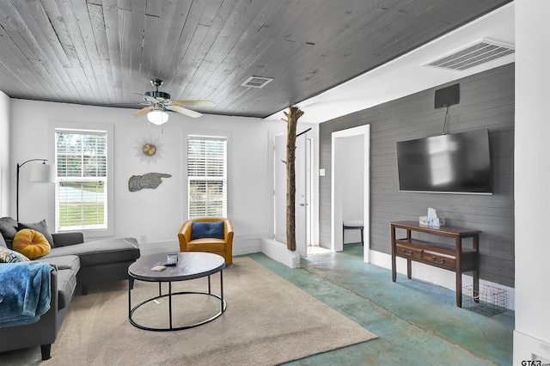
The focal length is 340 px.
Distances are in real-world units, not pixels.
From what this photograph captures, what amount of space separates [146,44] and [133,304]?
2.61 m

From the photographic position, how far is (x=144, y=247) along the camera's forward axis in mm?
5535

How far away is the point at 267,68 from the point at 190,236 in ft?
9.54

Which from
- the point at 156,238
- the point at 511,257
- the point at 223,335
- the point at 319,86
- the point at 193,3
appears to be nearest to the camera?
the point at 193,3

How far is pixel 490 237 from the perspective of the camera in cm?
360

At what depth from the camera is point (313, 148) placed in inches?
260

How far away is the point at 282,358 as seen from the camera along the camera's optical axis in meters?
2.47

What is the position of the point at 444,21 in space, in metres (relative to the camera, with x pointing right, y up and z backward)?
(1.24, 1.18, -2.48)

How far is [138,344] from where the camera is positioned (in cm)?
271

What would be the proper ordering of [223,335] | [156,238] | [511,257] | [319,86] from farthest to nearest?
[156,238] > [319,86] > [511,257] > [223,335]

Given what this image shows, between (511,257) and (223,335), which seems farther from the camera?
(511,257)

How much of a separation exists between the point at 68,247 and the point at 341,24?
3.89 metres

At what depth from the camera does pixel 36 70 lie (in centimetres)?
360

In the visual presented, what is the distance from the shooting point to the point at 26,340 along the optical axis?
2.43 meters

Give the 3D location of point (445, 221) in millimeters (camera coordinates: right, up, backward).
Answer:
(2064, -463, -4094)

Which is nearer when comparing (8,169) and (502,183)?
(502,183)

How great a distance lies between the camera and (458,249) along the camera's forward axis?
3441 mm

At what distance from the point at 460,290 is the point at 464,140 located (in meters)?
1.61

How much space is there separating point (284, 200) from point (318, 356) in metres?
3.63

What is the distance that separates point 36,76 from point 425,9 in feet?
13.0

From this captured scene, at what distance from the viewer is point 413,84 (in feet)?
13.5

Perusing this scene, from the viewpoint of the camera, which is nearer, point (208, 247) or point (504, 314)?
point (504, 314)

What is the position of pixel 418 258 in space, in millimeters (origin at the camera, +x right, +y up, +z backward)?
(1671, -873, -3926)
